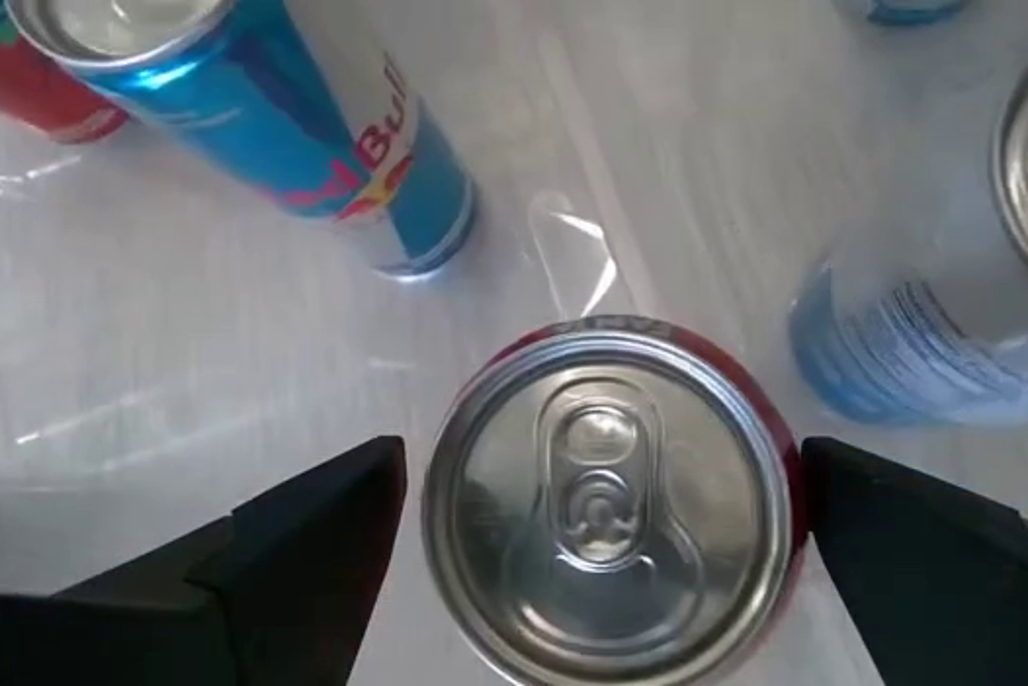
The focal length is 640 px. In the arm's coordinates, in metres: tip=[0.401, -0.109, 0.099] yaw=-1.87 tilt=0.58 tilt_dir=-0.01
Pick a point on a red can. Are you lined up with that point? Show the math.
Red can: pixel (608, 513)
Spot straight below the gripper: (612, 467)
Offset right in the image ≈ 0.001 m
Offset up in the image ≈ -0.007 m
Image right, in the arm's axes = (cos(yaw), sin(yaw)) = (cos(-1.87), sin(-1.87)) = (-0.295, -0.956)
Image up, in the arm's axes = (-sin(yaw), cos(yaw)) = (0.956, -0.295)
Move = offset right × image right + offset up × image up = 0.001 × (-0.295, -0.956) + (-0.007) × (0.956, -0.295) = (-0.007, 0.001) m
Goal = tip + move = (0.401, -0.109) + (-0.007, 0.001) = (0.394, -0.108) m
Distance to move = √((-0.007)² + 0.001²) = 0.007 m
Lined up (within 0.02 m)? 0.007 < 0.02, so yes
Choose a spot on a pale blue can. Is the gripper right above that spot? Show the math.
Pale blue can: pixel (1019, 233)
Spot straight below the gripper: (612, 467)
Offset right in the image ≈ 0.062 m
Offset up in the image ≈ 0.033 m
Image right, in the arm's axes = (cos(yaw), sin(yaw)) = (cos(-1.87), sin(-1.87)) = (-0.295, -0.956)
Image up, in the arm's axes = (-sin(yaw), cos(yaw)) = (0.956, -0.295)
Move = offset right × image right + offset up × image up = 0.062 × (-0.295, -0.956) + 0.033 × (0.956, -0.295) = (0.013, -0.069) m
Goal = tip + move = (0.401, -0.109) + (0.013, -0.069) = (0.414, -0.178) m
Distance to move = √(0.013² + (-0.069)²) = 0.070 m
Lined up (within 0.02 m)? 0.070 ≥ 0.02, so no
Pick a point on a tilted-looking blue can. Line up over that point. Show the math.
Tilted-looking blue can: pixel (298, 108)
Spot straight below the gripper: (612, 467)
Offset right in the image ≈ -0.062 m
Offset up in the image ≈ 0.073 m
Image right, in the arm's axes = (cos(yaw), sin(yaw)) = (cos(-1.87), sin(-1.87)) = (-0.295, -0.956)
Image up, in the arm's axes = (-sin(yaw), cos(yaw)) = (0.956, -0.295)
Move = offset right × image right + offset up × image up = -0.062 × (-0.295, -0.956) + 0.073 × (0.956, -0.295) = (0.088, 0.038) m
Goal = tip + move = (0.401, -0.109) + (0.088, 0.038) = (0.489, -0.071) m
Distance to move = √(0.088² + 0.038²) = 0.096 m
Already lined up (within 0.02 m)? 0.096 ≥ 0.02, so no
